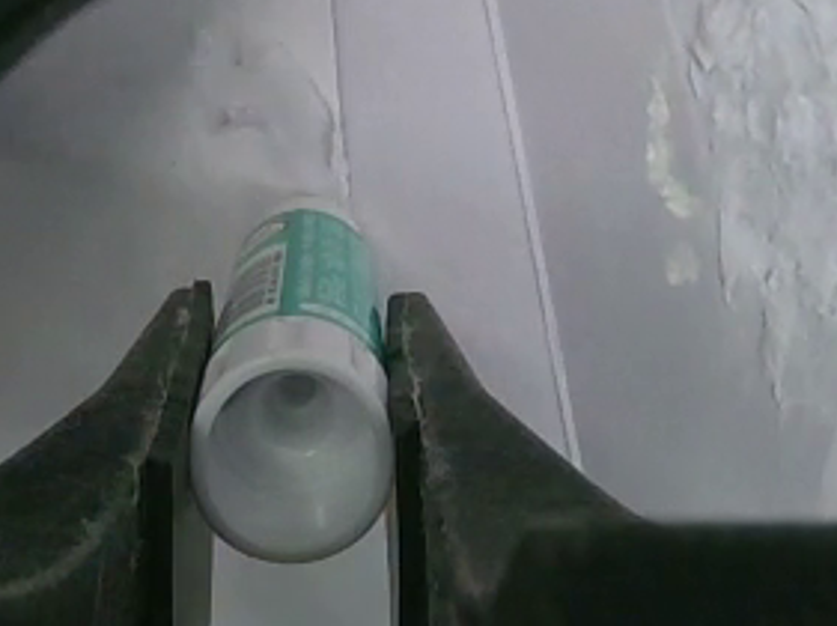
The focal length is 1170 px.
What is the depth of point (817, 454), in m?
0.184
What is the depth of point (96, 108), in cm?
17.9
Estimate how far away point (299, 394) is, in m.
0.118
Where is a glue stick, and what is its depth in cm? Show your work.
Pixel: (290, 451)
Edge pixels: (204, 383), (385, 383)
Apparent size = 385 - 204 = 181 px
True size ≈ 1.8 cm
Distance from the camera = focal length × true size / apparent size = 1170 × 1.8 / 181 = 11.6 cm
